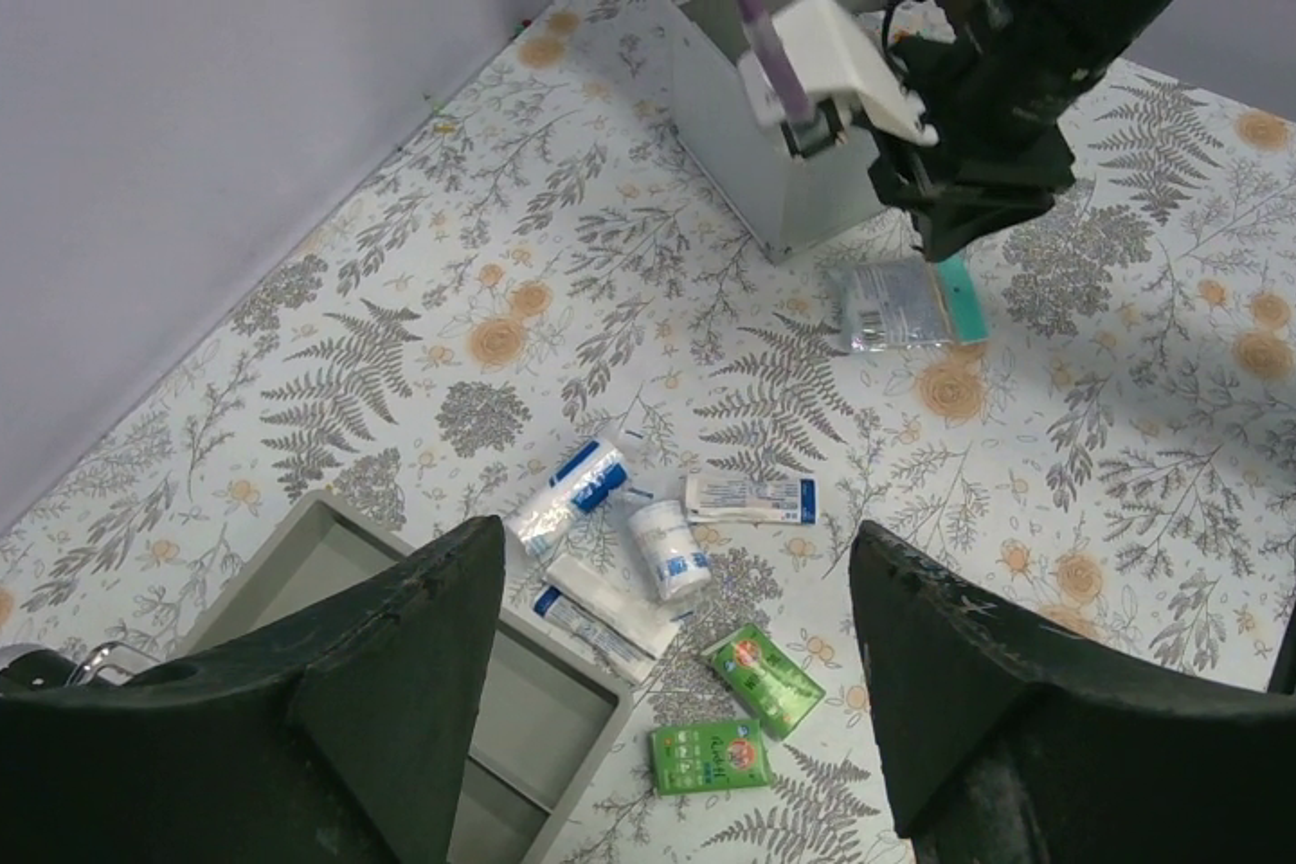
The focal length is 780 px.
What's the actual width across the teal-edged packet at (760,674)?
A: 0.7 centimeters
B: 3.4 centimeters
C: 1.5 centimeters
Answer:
B
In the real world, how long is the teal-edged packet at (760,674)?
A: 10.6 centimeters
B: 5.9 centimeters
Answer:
B
